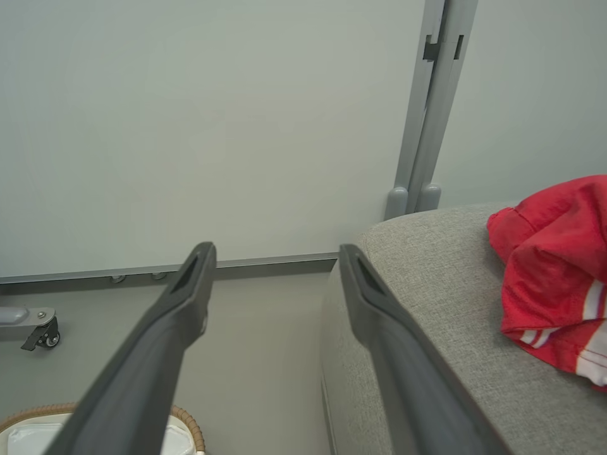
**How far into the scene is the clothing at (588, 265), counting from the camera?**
Seen from the camera, the clothing at (588, 265) lies at a depth of 0.183 m.

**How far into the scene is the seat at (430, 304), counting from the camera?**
Seen from the camera, the seat at (430, 304) lies at a depth of 0.263 m.

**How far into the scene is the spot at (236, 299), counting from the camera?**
Seen from the camera, the spot at (236, 299) lies at a depth of 0.695 m.

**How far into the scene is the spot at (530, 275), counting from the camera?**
Seen from the camera, the spot at (530, 275) lies at a depth of 0.202 m.

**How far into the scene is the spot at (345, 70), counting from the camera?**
Seen from the camera, the spot at (345, 70) lies at a depth of 0.500 m.

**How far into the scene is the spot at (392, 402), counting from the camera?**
Seen from the camera, the spot at (392, 402) lies at a depth of 0.069 m.

